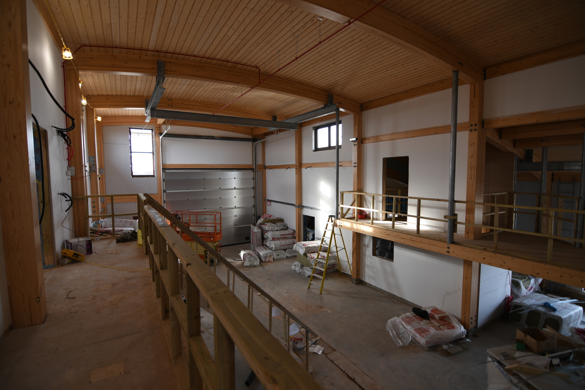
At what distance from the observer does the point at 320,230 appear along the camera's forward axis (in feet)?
36.0

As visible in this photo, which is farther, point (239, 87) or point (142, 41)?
point (239, 87)

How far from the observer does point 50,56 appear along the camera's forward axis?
4.52 metres

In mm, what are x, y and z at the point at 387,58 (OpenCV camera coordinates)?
(1869, -2683, 5453)

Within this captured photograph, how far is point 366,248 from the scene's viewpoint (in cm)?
875

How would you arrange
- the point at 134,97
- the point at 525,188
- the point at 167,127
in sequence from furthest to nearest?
the point at 167,127, the point at 525,188, the point at 134,97

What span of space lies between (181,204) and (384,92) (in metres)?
10.1

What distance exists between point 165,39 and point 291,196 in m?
8.52

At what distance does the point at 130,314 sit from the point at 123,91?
7368mm

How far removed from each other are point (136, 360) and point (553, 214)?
5.84 meters

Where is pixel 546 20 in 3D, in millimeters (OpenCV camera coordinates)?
(3708, -2533, 4031)

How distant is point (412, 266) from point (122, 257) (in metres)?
6.66

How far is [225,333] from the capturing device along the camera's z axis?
0.90m

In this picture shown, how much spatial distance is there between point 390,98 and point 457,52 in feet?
8.74

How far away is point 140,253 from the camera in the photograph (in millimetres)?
4898

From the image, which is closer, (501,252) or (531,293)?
(501,252)

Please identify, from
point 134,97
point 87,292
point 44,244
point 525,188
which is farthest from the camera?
point 525,188

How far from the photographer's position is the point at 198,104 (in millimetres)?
8898

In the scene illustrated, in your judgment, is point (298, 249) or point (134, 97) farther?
point (298, 249)

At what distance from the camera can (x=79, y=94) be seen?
5.94 metres

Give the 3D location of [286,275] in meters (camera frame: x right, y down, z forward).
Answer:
(-0.21, 2.90, 9.99)

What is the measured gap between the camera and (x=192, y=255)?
140cm

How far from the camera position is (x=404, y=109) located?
292 inches
